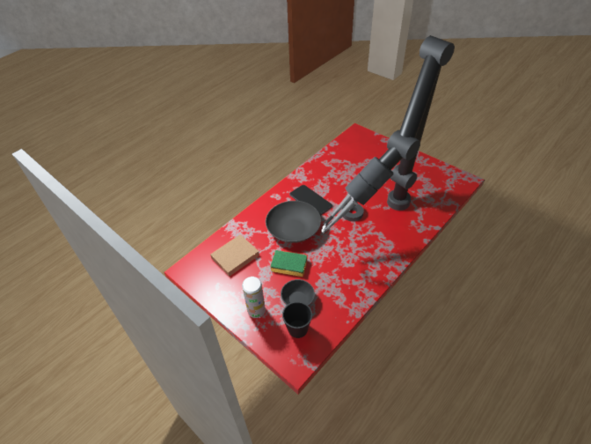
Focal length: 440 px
What is the depth value of the box at (234, 255)?
Options: 4ft | 10ft
4ft
In this picture, how far from the camera is the phone at (310, 198)?
Options: 5ft | 8ft
5ft
What is the depth value of the sponge at (288, 262)?
Options: 2ft | 1ft | 8ft | 4ft
4ft
Depth of the bowl at (297, 292) from the viewer?
Options: 9ft | 4ft | 19ft | 40ft
4ft
between the spot at pixel (368, 145) and the spot at pixel (387, 178) which is further from camera
Options: the spot at pixel (387, 178) | the spot at pixel (368, 145)
the spot at pixel (368, 145)
Judging from the image, how far is the phone at (310, 198) from the box at (234, 255)? (in feet) Round it.
1ft
How far into the scene is the spot at pixel (300, 289), counting from the camera?
Options: 4ft | 7ft
4ft
Estimate the distance from the camera to the spot at pixel (229, 271).
Options: 3ft | 4ft | 2ft | 1ft
4ft
